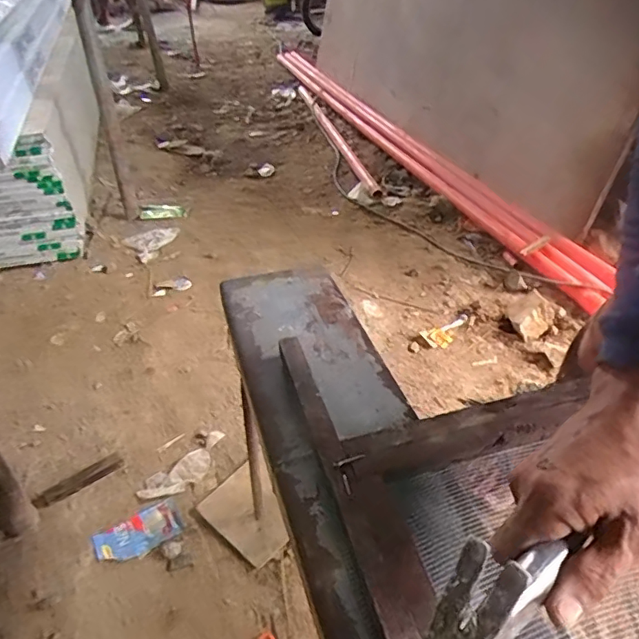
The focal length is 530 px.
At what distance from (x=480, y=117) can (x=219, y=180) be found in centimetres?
99.3

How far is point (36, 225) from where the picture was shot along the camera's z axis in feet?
4.938

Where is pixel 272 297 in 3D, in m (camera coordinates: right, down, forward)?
(-0.059, -0.028, 0.663)

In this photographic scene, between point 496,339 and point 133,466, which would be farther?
point 496,339

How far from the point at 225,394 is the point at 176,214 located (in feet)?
3.010

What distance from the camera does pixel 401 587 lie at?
1.207 feet

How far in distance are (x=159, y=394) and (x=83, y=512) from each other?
0.276 meters

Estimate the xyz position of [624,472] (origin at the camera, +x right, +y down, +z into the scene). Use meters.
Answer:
(0.175, 0.088, 0.306)

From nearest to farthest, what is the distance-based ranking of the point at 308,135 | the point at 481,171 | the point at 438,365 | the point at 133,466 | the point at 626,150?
1. the point at 133,466
2. the point at 438,365
3. the point at 626,150
4. the point at 481,171
5. the point at 308,135

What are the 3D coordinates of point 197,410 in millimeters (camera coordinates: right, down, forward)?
(-247, 185, 1076)

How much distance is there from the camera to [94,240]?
5.534 feet

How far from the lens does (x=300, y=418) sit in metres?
0.488

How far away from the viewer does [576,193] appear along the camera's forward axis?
1.386 meters

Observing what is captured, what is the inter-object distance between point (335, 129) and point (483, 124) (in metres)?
0.874

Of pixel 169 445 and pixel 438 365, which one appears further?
pixel 438 365

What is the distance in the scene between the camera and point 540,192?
1.446 m

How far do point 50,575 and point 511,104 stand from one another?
164.6 cm

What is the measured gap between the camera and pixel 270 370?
1.852 feet

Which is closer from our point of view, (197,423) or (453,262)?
(197,423)

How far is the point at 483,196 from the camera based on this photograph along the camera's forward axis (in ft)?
5.199

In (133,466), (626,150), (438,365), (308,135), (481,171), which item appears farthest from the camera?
(308,135)

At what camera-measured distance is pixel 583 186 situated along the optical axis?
4.520 feet

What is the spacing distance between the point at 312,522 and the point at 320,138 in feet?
7.149
